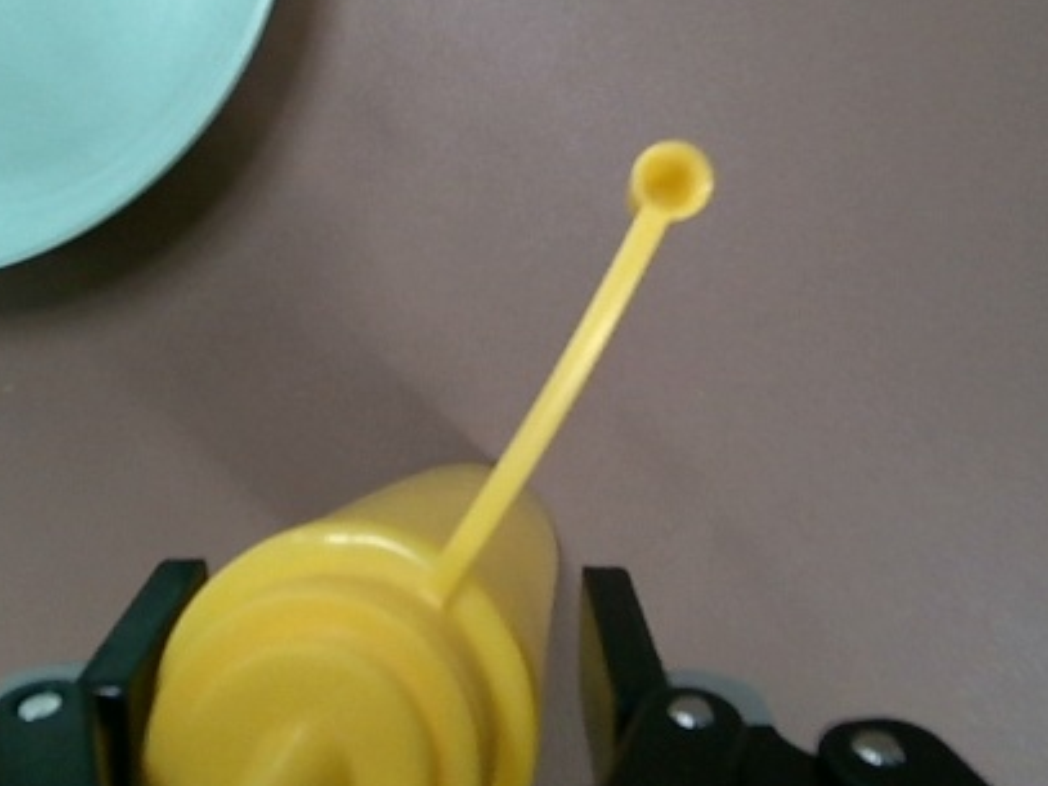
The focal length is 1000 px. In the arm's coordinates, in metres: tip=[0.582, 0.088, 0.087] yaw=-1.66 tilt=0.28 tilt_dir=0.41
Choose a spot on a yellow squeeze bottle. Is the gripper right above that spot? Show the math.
Yellow squeeze bottle: pixel (346, 686)
Where the gripper would land: (398, 613)
Offset right in the image ≈ 0.004 m
Offset up in the image ≈ 0.003 m
Image right, in the arm's axes = (cos(yaw), sin(yaw)) = (cos(-1.66), sin(-1.66)) = (-0.089, -0.996)
Image up, in the arm's axes = (-sin(yaw), cos(yaw)) = (0.996, -0.089)
Move = offset right × image right + offset up × image up = 0.004 × (-0.089, -0.996) + 0.003 × (0.996, -0.089) = (0.003, -0.004) m
New position = tip + move = (0.582, 0.088) + (0.003, -0.004) = (0.585, 0.084) m
Distance to move = √(0.003² + (-0.004)²) = 0.005 m
Lined up (within 0.02 m)? 0.005 < 0.02, so yes
